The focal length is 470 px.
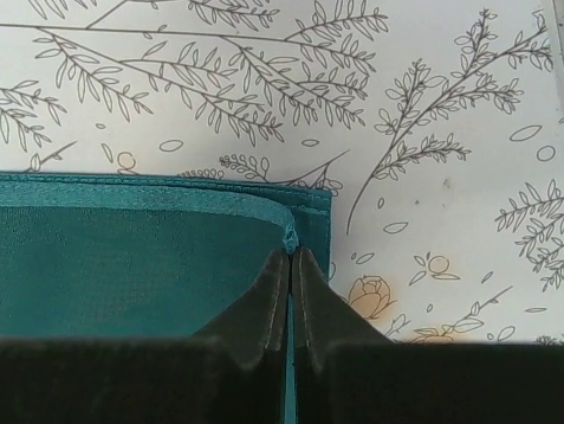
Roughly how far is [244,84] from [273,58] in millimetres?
13

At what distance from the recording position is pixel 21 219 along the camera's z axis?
16.6cm

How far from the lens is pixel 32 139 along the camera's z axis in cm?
15.7

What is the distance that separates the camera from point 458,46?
0.149 m

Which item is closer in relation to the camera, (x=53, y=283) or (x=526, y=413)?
(x=526, y=413)

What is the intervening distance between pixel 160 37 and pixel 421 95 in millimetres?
88

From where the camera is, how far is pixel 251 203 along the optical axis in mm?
163

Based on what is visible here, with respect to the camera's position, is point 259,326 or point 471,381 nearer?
point 471,381

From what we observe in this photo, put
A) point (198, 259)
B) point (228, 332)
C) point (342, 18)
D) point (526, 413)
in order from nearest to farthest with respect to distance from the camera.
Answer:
point (526, 413) < point (228, 332) < point (342, 18) < point (198, 259)

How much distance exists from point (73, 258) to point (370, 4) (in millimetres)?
135

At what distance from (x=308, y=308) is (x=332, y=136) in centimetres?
7.9

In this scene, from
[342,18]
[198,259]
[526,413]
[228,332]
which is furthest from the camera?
[198,259]

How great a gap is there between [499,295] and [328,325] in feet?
0.401

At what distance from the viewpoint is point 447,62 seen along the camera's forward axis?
0.151 metres

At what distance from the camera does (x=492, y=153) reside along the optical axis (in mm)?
162

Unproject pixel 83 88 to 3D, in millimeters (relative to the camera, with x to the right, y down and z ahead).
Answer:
(-65, -41, 152)

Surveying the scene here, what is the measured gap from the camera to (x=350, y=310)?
94 mm

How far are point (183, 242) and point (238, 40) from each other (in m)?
0.072

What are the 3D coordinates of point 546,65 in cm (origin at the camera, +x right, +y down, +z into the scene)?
(9.0, -4.9, 15.2)

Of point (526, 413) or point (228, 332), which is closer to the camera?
point (526, 413)

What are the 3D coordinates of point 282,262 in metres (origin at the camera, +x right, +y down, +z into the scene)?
(0.000, 0.014, 0.131)

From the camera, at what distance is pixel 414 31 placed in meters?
0.148

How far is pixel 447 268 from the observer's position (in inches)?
6.94
